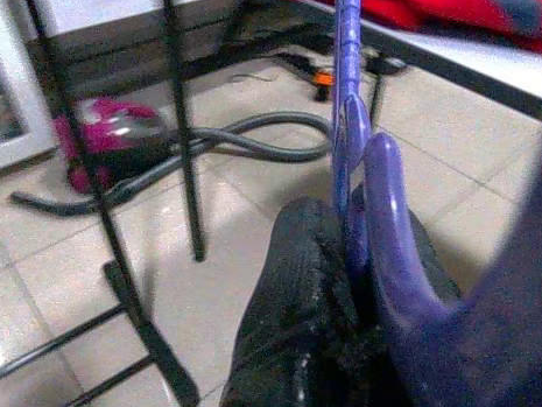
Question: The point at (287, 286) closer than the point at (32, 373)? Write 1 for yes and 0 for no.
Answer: 1

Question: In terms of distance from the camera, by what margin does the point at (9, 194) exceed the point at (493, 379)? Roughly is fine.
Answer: 120 cm.

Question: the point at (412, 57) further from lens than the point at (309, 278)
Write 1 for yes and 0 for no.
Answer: 1

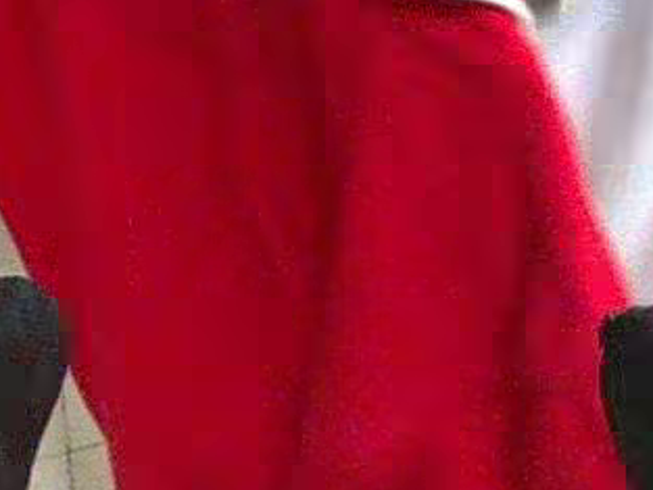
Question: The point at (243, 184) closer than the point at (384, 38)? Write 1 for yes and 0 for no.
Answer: 0

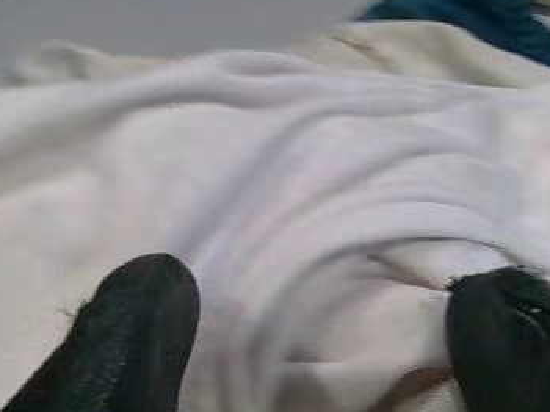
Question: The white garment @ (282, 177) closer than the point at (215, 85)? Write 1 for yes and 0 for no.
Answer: 1

